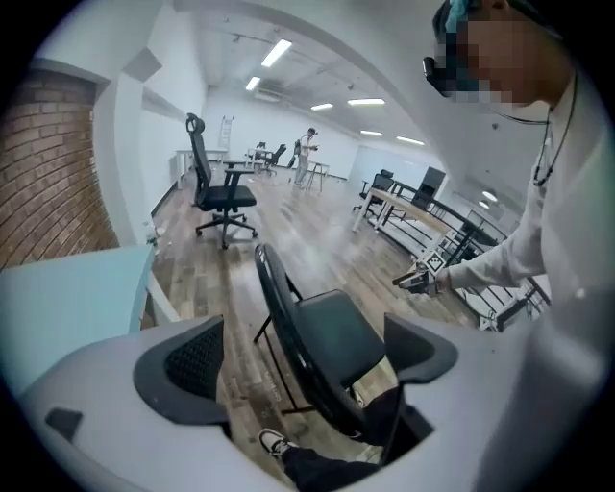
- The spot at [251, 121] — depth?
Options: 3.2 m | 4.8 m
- 4.8 m
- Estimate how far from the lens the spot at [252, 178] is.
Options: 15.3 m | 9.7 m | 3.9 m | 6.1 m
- 3.9 m
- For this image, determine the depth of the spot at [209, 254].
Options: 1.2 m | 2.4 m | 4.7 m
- 1.2 m
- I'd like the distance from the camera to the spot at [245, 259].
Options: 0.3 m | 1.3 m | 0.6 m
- 1.3 m
